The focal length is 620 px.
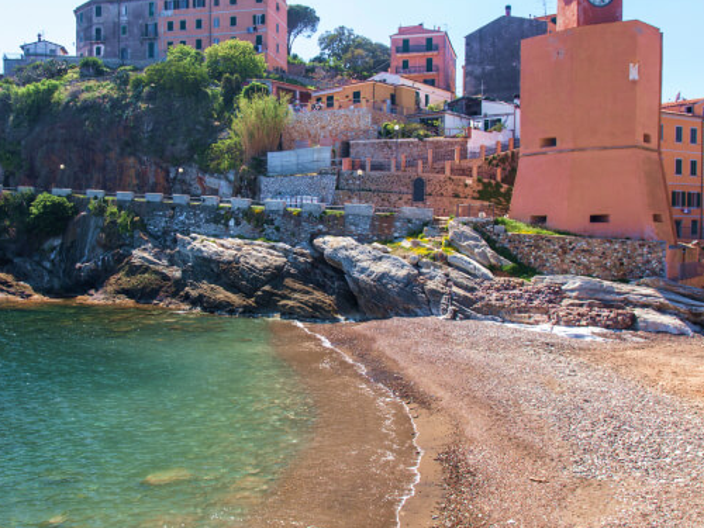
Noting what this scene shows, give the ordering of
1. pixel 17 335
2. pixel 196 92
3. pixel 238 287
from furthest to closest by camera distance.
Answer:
1. pixel 196 92
2. pixel 238 287
3. pixel 17 335

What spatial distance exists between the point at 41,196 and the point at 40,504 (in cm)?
4100

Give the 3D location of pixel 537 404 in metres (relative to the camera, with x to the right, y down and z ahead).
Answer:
(4.93, 3.79, 17.33)

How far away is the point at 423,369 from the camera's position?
2210 centimetres

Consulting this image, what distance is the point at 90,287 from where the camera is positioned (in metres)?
44.8

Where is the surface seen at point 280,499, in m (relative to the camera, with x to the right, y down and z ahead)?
(-1.45, 4.71, 12.32)

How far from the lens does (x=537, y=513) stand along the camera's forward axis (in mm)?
11305

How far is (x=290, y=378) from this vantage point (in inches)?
853

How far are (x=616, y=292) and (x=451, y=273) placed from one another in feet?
24.4

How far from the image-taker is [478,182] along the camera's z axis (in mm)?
42075

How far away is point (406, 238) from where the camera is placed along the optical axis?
36725 millimetres

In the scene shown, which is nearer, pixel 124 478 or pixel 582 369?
pixel 124 478

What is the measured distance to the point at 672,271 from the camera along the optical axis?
103 ft

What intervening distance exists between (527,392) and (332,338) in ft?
39.4

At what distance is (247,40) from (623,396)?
63.6 m

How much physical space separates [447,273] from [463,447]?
17762 millimetres

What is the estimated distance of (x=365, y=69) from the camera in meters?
74.4

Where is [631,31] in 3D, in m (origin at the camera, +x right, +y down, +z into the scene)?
(13.69, -11.52, 32.00)

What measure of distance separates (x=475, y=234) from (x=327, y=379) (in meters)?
15.7

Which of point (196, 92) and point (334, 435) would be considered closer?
point (334, 435)

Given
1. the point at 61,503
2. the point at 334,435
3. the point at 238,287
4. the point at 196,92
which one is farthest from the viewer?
the point at 196,92

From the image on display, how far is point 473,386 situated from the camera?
1961 centimetres

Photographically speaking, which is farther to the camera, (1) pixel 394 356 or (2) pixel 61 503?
(1) pixel 394 356
